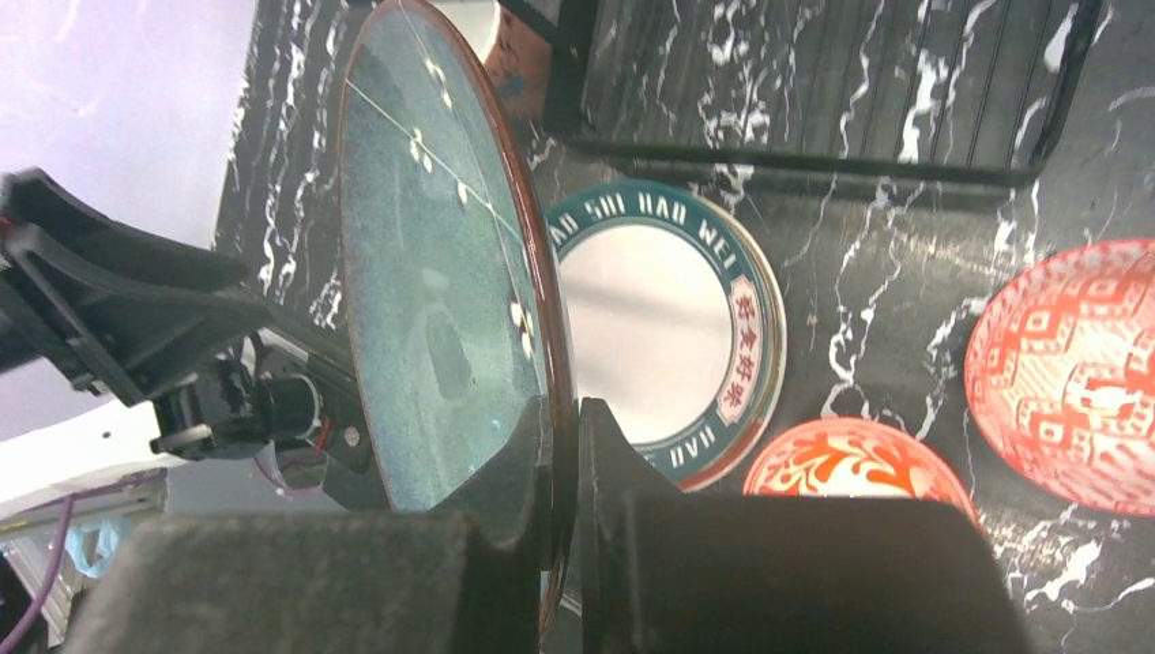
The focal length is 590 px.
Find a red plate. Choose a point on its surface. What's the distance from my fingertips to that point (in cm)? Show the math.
Where the fingertips would meet: pixel (547, 403), depth ≈ 14.9 cm
Red plate: pixel (1060, 353), depth ≈ 29.9 cm
Forward = object depth − fingertip depth = 29.9 − 14.9 = 15.0 cm
Right of the fingertips ≈ 25.5 cm
Down from the fingertips ≈ -0.7 cm
Straight-line distance = √(forward² + right² + down²) = √(15.0² + 25.5² + (-0.7)²) = 29.6 cm
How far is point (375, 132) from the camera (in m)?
0.218
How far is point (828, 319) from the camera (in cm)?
36.5
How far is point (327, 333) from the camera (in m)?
0.610
